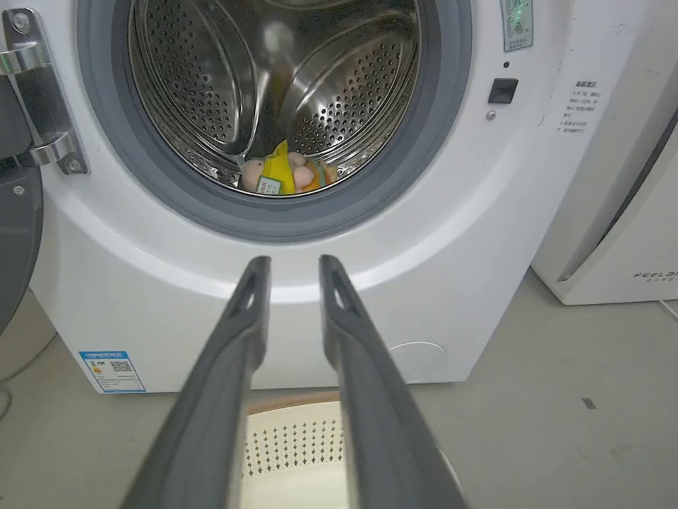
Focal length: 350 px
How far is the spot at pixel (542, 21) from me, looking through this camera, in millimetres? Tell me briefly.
Roughly 297mm.
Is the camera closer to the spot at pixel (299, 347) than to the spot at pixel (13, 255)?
No.
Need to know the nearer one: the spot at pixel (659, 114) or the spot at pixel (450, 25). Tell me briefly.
Looks like the spot at pixel (450, 25).
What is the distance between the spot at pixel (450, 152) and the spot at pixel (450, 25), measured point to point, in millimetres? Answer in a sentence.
They're about 116mm apart.
